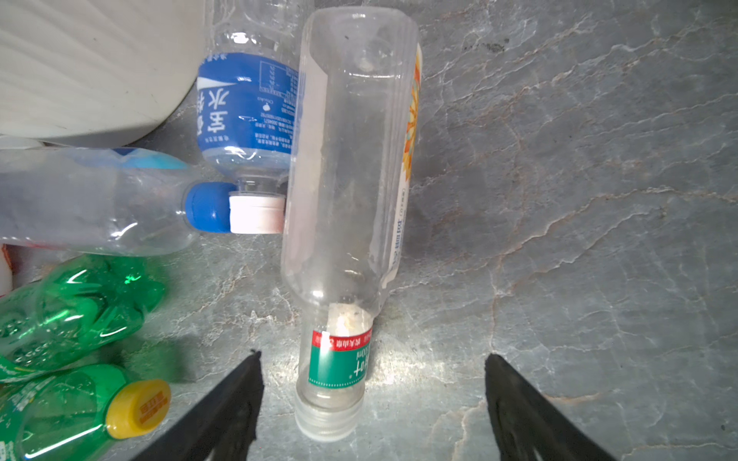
**Question:** Compute the distance along the gripper's forward axis from the finger tips to the green-labelled bottle located at (80, 309).
**Answer:** 5.9 cm

**Question:** Is the blue label located at (247, 87) to your left, gripper-wise? (yes/no)
**Answer:** yes

**Question:** In the gripper's camera frame: up or down to point at the blue label located at (247, 87)?
**Answer:** up

**Question:** to point at the long bottle located at (362, 58) how must the gripper move in left right and up down
**Answer:** left 0.3 cm, up 9.7 cm

**Question:** Horizontally speaking, is the green-labelled bottle located at (80, 309) right of the tool tip? (yes/no)
**Answer:** no

**Question:** how much further does the gripper need to advance to be level with the blue label located at (247, 87)
**Answer:** 8.7 cm

**Question:** Does the TCP fall short of the long bottle located at (362, 58) after 4 cm along its heading? (yes/no)
**Answer:** yes

